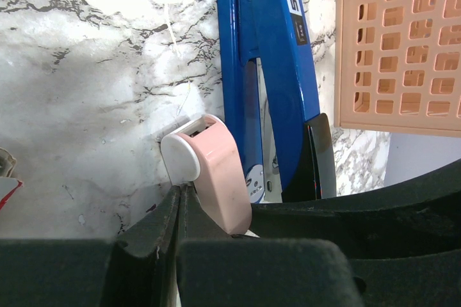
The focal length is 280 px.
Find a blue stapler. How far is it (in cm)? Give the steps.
Position in the image: (262, 25)
Opposite edges: (224, 105), (317, 92)
Span in the image = sqrt((317 - 224)^2 + (105 - 92)^2) = 94 px
True span ≈ 5.3 cm
Distance from the camera = focal length * true span / span in the image = 280 * 5.3 / 94 = 15.8 cm
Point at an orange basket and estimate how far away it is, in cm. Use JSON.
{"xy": [400, 35], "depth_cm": 24.4}
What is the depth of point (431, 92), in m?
0.247
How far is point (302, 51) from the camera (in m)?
0.145
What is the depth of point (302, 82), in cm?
14.5
